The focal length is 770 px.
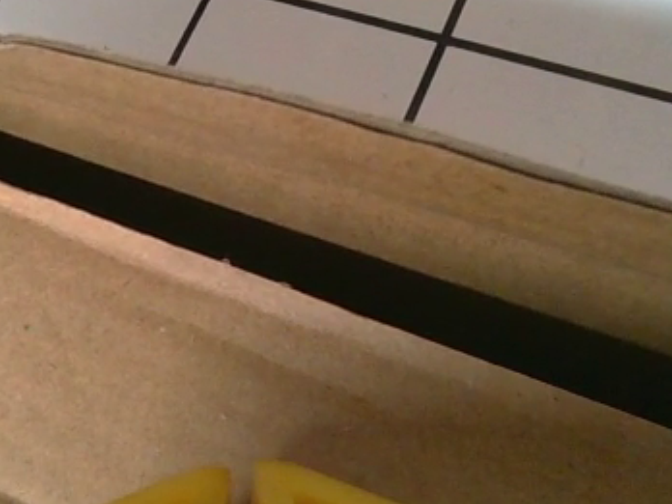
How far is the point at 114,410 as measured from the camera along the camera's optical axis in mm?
99

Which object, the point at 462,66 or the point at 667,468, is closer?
the point at 667,468

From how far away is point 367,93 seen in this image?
28.8 cm

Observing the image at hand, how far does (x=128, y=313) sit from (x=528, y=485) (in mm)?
55

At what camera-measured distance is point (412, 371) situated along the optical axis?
0.097 metres

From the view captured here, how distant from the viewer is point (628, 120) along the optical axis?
272mm

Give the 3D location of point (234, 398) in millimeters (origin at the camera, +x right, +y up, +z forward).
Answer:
(-13, -19, 98)

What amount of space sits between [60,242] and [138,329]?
18mm

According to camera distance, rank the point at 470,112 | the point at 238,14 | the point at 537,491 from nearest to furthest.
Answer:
the point at 537,491 → the point at 470,112 → the point at 238,14

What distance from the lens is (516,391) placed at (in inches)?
3.76

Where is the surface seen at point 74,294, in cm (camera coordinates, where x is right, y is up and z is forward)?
(-3.7, -0.6, 10.5)

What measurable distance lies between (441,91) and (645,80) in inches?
2.68

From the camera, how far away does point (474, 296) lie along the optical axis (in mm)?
112

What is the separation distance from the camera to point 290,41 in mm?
300

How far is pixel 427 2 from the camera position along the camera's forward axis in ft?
0.973

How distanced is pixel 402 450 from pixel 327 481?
0.042 feet

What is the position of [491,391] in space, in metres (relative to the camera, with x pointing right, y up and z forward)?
(0.018, -0.017, 0.096)

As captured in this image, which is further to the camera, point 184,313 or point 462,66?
point 462,66

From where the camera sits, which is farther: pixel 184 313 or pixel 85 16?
pixel 85 16

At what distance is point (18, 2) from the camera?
326mm

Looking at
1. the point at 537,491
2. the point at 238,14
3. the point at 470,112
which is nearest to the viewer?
the point at 537,491

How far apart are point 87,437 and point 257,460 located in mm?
25
